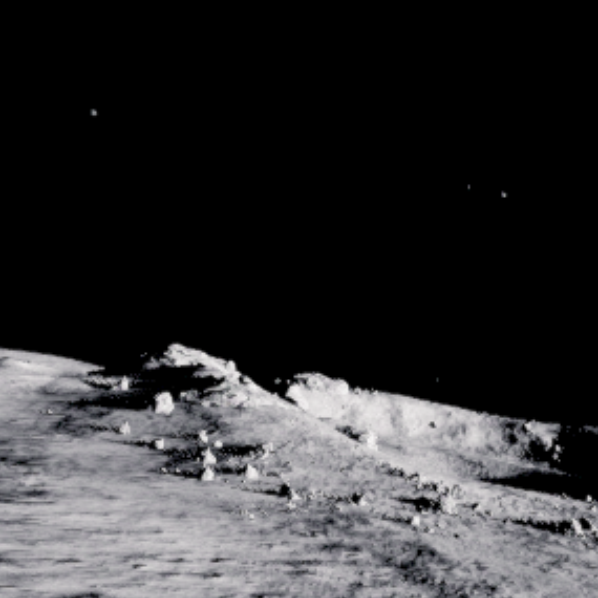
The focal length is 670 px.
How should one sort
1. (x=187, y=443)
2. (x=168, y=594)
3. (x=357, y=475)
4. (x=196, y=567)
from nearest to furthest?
(x=168, y=594)
(x=196, y=567)
(x=357, y=475)
(x=187, y=443)

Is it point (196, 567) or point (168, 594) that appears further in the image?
point (196, 567)

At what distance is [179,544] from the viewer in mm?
22973

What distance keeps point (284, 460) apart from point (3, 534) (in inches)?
2074

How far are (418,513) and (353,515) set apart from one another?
34.8ft

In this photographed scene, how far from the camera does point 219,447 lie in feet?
240

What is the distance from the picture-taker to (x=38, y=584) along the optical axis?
541 inches

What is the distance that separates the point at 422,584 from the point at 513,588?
484 centimetres

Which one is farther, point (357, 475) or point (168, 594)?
point (357, 475)

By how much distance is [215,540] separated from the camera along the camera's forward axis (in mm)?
25524

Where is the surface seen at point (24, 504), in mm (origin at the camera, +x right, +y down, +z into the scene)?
(-10904, 8362, 27322)

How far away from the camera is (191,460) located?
209ft

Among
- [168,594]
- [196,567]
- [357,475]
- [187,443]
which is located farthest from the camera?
[187,443]

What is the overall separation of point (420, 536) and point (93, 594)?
28325mm

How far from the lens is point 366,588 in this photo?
20501 mm

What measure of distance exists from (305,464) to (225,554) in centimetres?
4801

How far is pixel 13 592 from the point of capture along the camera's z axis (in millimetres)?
12759

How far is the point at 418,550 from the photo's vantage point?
3223 cm

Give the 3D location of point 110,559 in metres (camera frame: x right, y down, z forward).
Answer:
(-4.94, 6.97, 17.92)

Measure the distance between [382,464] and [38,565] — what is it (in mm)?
67090

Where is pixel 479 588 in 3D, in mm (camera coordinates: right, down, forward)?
(6727, 10799, 24268)

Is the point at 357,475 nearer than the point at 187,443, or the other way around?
the point at 357,475

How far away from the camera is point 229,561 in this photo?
21.2 metres
